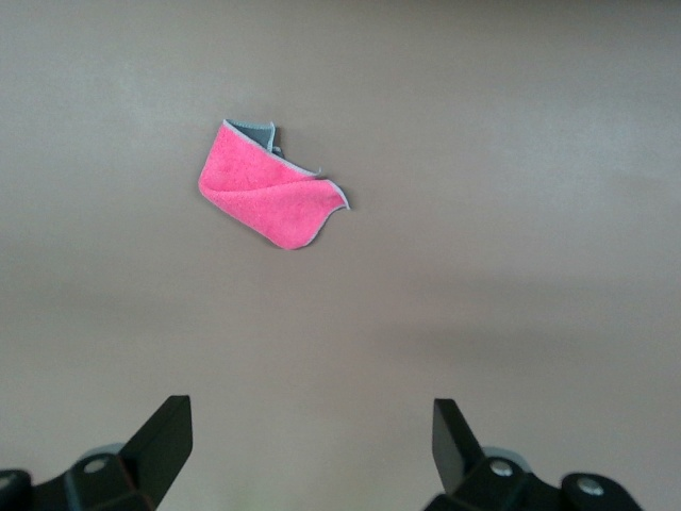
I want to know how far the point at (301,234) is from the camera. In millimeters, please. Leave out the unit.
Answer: 559
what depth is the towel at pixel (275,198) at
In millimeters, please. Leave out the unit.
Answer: 520
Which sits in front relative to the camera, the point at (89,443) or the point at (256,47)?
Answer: point at (256,47)
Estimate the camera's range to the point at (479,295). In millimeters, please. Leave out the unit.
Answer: 589
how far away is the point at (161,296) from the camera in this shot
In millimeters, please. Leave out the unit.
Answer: 584
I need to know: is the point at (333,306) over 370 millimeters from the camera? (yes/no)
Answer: Yes.
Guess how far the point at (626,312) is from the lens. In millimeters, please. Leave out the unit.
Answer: 596
